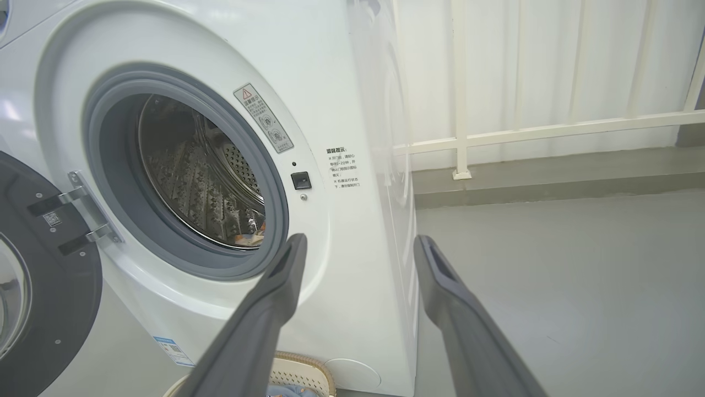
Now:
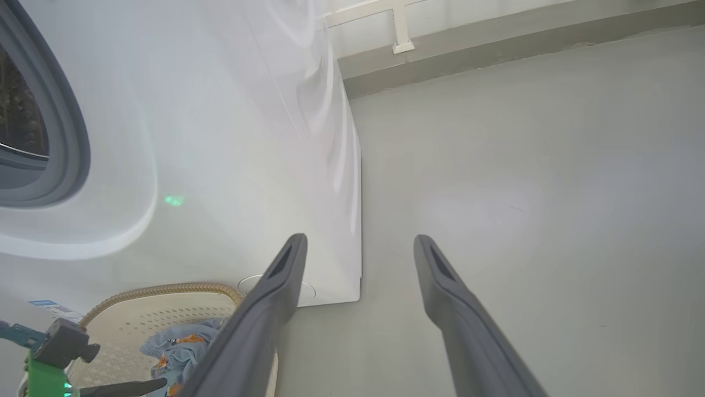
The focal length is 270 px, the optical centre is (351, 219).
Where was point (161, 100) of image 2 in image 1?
[341, 255]
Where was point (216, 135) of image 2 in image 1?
[362, 275]
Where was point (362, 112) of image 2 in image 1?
[422, 222]
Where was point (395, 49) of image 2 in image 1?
[455, 176]
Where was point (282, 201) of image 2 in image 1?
[384, 315]
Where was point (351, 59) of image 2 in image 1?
[418, 176]
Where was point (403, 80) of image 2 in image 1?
[460, 201]
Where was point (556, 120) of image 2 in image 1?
[595, 263]
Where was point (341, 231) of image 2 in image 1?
[409, 336]
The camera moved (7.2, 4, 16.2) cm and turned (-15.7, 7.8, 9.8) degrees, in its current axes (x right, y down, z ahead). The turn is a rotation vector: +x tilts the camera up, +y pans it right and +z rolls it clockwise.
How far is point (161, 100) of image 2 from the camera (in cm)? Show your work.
Match in image 1: (341, 255)
Lens distortion: small
Without the rotation = (341, 255) rotated by (15.7, -7.8, -9.8) degrees = (304, 185)
Shift in x = 304 - 161 = 143 px
Pixels from centre = 304 - 351 = -47 px
Depth = (focal length * move right - pixels from centre * move ahead) / shift = (270 * 7.2 - (-47) * 16.2) / 143 = (1944 - (-761.4)) / 143 = 2705.4 / 143 = 18.9 cm
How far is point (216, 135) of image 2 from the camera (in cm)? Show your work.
Match in image 1: (362, 275)
Lens distortion: small
Without the rotation = (362, 275) rotated by (15.7, -7.8, -9.8) degrees = (328, 201)
Shift in x = 328 - 216 = 112 px
Pixels from centre = 328 - 351 = -23 px
Depth = (focal length * move right - pixels from centre * move ahead) / shift = (270 * 7.2 - (-23) * 16.2) / 112 = (1944 - (-372.6)) / 112 = 2316.6 / 112 = 20.7 cm
